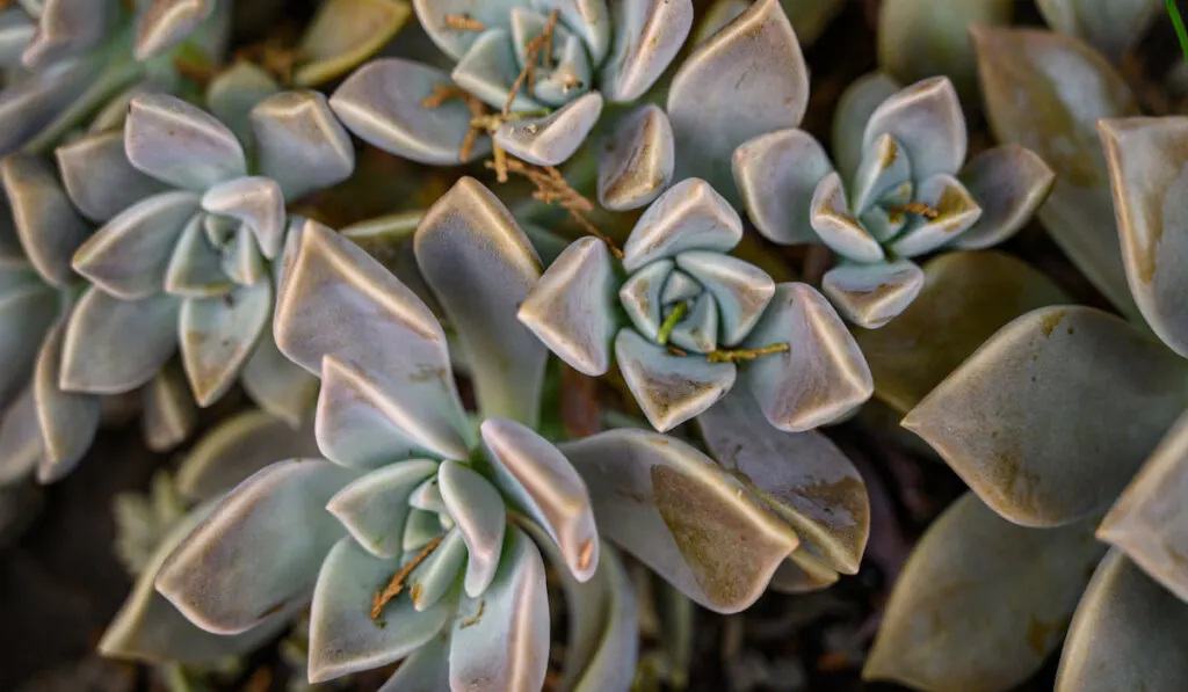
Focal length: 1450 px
Query: Can you estimate how wide the pale blue-green leaf seen at [1062, 136] actually is?
[A] 0.5 in
[B] 1.0 in
Result: [B]
Query: Check the length of the pale blue-green leaf seen at [1062, 136].
[A] 2.3 in
[B] 3.6 in
[C] 8.8 in
[D] 5.6 in
Result: [A]
Query: Actual length of the succulent rosette seen at [696, 320], please.
[A] 4.4 in
[B] 2.3 in
Result: [B]
Query: How far from the camera would you say the dried stem seen at [400, 580] is?
[A] 9.9 in
[B] 17.5 in
Result: [A]
Query: distance from camera to the succulent rosette seen at [696, 320]?
[A] 16.9 in
[B] 9.8 in
Result: [B]
Query: I need the length of the dried stem seen at [400, 580]. (in inches)
Result: 0.7 in
